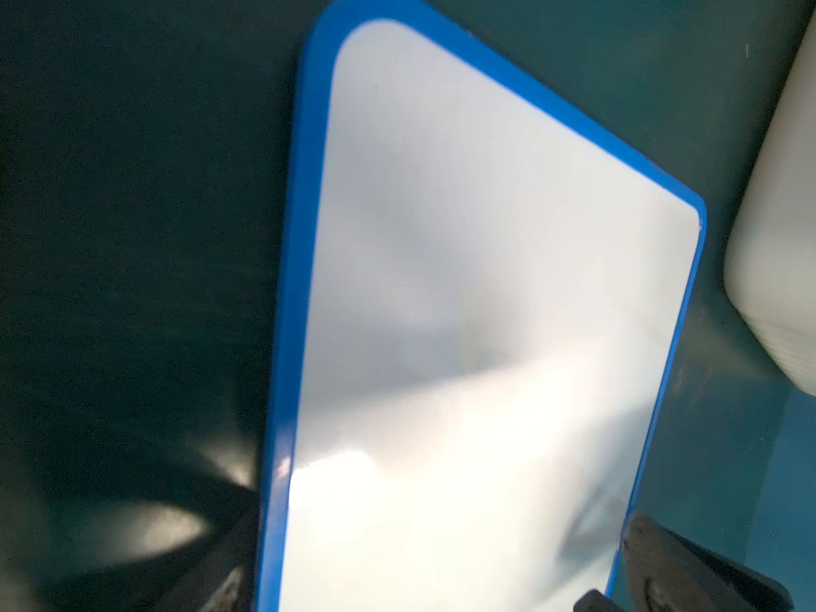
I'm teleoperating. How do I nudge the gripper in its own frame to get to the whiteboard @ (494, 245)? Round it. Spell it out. Right by two centimetres; up by five centimetres; forward by five centimetres
